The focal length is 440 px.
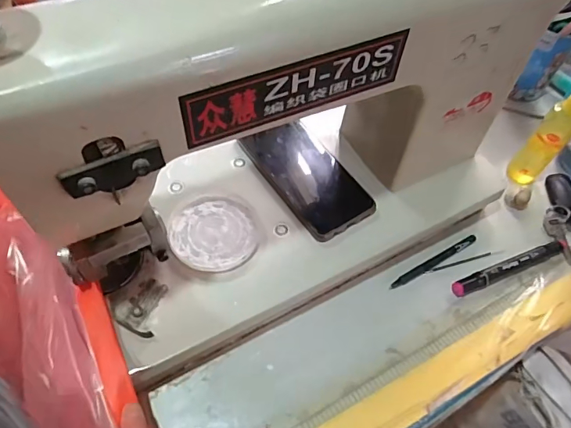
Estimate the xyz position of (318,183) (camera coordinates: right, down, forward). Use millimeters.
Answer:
(36, -33, 477)

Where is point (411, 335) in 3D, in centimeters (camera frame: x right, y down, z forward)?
(13.0, 12.6, 45.7)

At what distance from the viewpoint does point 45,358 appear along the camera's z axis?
356 mm

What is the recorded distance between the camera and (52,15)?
241mm

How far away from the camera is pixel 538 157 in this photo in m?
0.532

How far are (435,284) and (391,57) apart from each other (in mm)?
271

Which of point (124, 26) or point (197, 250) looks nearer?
point (124, 26)

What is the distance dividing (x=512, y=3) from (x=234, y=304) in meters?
0.337

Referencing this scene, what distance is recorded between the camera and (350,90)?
32.1 cm

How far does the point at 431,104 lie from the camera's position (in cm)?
39.0

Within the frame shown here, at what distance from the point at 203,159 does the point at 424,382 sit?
0.330m

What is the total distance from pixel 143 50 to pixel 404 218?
1.076 ft

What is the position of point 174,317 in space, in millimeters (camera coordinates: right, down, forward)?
(-100, 93, 398)

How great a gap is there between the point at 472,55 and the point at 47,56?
0.310 metres

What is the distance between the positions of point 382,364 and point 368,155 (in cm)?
22.3

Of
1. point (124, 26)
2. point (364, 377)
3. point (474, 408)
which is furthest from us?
point (474, 408)

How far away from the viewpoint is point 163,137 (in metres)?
0.271

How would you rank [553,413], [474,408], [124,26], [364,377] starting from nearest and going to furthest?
[124,26] → [364,377] → [553,413] → [474,408]

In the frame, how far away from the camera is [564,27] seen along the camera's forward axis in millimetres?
573

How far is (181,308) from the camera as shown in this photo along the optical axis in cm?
40.4

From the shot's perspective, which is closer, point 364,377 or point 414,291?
point 364,377

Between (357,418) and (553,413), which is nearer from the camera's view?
(357,418)

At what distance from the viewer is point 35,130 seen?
0.229 m
